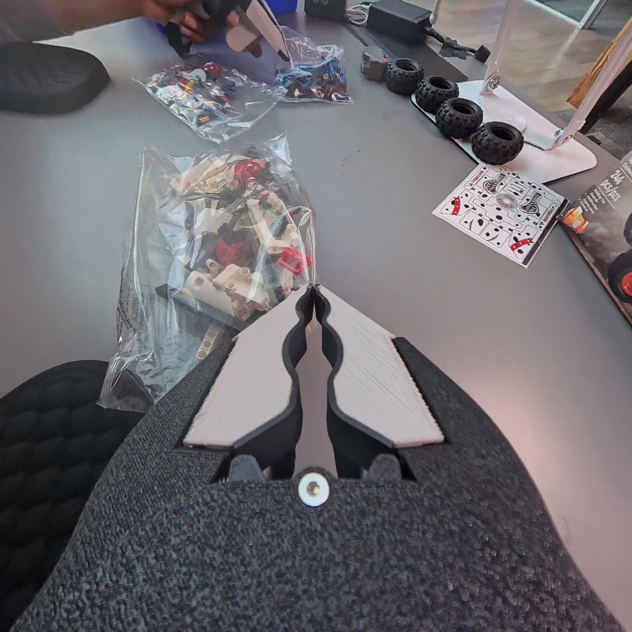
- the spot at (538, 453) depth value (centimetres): 18.6
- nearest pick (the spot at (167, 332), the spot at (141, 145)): spot at (167, 332)
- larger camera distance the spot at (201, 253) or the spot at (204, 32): spot at (204, 32)
